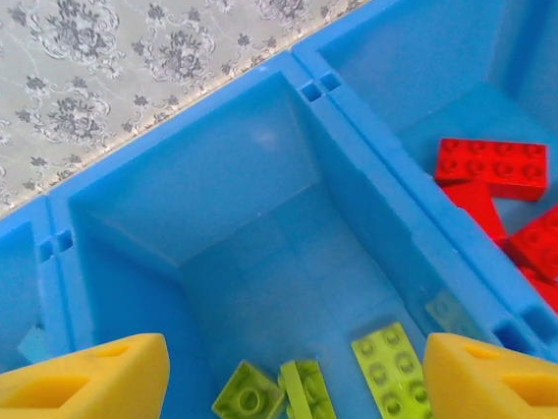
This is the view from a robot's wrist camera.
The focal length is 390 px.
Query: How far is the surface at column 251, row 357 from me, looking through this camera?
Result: Roughly 24.8 cm from the viewpoint.
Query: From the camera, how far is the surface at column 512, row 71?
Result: It's 26.2 cm away.
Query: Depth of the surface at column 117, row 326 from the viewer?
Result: 18.1 cm, roughly.
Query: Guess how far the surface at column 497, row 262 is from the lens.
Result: I'd estimate 13.0 cm.
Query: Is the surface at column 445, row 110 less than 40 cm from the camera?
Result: yes
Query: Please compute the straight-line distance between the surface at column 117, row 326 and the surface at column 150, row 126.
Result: Just about 26.7 cm.
